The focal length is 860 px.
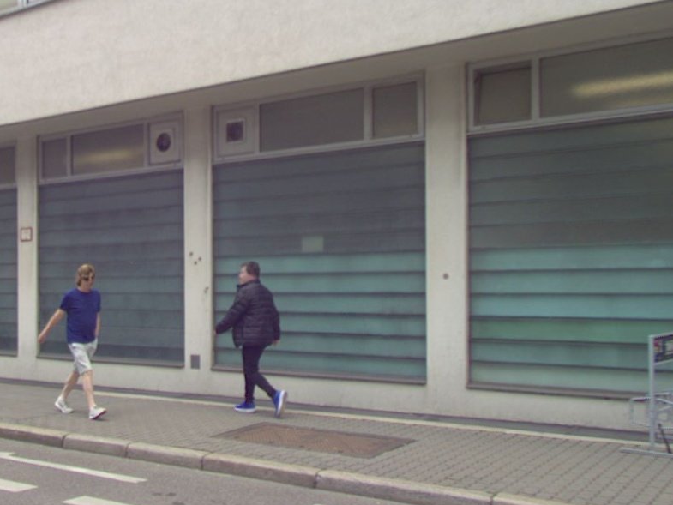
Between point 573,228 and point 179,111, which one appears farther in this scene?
point 179,111

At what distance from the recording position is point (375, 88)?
407 inches

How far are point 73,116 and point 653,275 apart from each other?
736 centimetres

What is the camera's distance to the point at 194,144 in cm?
1133

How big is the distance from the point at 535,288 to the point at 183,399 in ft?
14.6

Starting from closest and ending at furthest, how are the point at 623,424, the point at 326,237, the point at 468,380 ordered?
the point at 623,424
the point at 468,380
the point at 326,237

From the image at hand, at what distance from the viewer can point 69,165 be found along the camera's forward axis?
1246 centimetres

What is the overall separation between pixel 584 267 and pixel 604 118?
4.64 feet

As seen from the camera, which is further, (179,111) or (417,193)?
(179,111)

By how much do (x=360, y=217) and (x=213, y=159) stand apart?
2.24 meters

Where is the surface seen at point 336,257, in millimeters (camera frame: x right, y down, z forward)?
(-27, 63, 10430)

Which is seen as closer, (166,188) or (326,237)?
(326,237)

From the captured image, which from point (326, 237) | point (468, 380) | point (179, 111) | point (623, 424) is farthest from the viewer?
point (179, 111)

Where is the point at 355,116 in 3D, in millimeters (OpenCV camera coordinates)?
(184, -1542, 10329)

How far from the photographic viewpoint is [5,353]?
13.0m

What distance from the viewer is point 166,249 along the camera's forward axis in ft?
37.9

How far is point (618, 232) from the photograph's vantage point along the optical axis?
356 inches

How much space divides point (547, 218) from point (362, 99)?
2867mm

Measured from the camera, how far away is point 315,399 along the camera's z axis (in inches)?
410

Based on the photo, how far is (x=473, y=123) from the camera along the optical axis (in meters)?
9.66

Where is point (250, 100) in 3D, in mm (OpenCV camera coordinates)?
(-1104, -1883, 11002)

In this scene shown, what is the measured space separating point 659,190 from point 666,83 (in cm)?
97

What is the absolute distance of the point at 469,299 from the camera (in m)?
9.60
